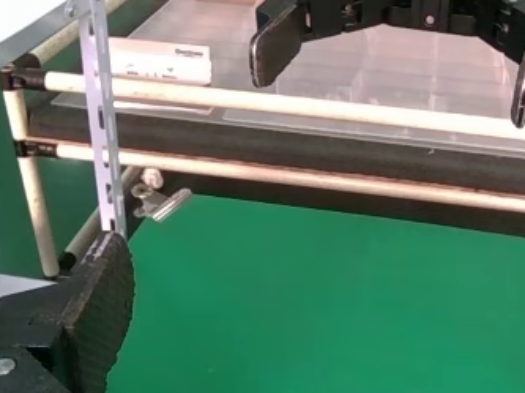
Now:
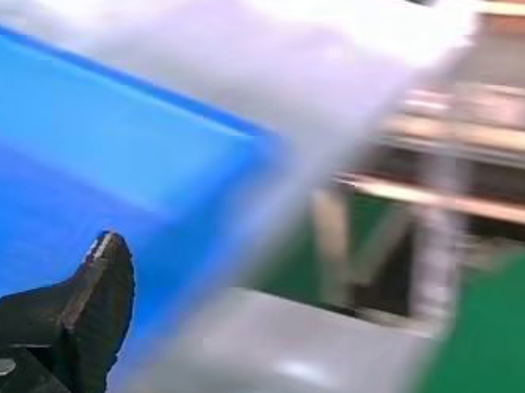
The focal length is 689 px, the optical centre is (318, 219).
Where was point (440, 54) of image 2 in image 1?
[63, 4]
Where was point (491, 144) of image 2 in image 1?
[175, 101]
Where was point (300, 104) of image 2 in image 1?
out of view
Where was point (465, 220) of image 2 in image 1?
[160, 177]
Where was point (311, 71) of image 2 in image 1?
out of view
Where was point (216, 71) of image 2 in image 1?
out of view
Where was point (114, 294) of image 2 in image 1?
on the gripper
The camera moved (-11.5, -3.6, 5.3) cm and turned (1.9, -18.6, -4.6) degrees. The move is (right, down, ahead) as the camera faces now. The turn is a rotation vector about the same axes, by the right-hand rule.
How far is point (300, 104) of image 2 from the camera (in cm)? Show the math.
Same point in image 1: out of view, so can't triangulate
Depth ≈ 50.8 cm
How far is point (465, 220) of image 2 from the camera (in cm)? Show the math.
Same point in image 1: (160, 177)
Lens distortion: small
With the camera's turn undone = (160, 177) rotated by (-1.9, 18.6, 4.6) degrees = (389, 197)
Shift in x = 389 − 465 = -76 px
Pixels from centre = 389 − 318 = 71 px
Depth = (focal length × move right − pixels from centre × move ahead) ÷ shift = (689 × (-11.5) − 71 × 5.3) ÷ (-76) = (-7923.5 − 376.3) ÷ (-76) = -8299.8 ÷ (-76) = 109.2 cm
